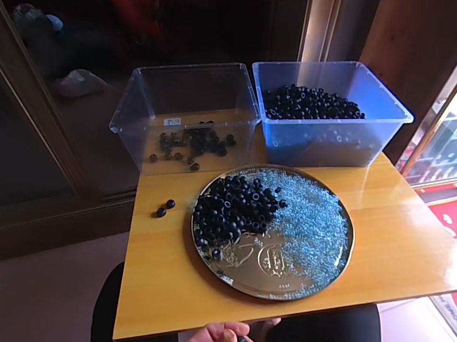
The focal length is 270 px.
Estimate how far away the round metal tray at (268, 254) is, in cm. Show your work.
Opposite edges: (191, 232), (354, 232)
Physical size ≈ 31.3 cm
Size in the image = 354 − 191 = 163 px
Depth = focal length × physical size / size in the image = 270 × 31.3 / 163 = 51.8 cm
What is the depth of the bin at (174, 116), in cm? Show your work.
Opposite edges: (110, 120), (260, 120)
Physical size ≈ 37.0 cm
Size in the image = 260 − 110 = 150 px
Depth = focal length × physical size / size in the image = 270 × 37.0 / 150 = 66.6 cm
